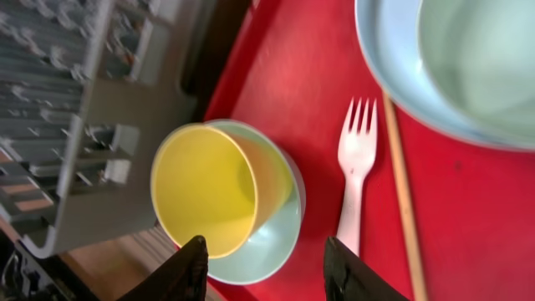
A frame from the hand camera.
> In photo terms, if a rope tied to the fork at pixel (357, 145) is pulled rightwards, does the fork at pixel (357, 145) move toward the centre or away from the centre?
away from the centre
> Hooking the fork at pixel (357, 145) and towing it rightward across the picture would take it which way, toward the centre or away from the centre?
away from the centre
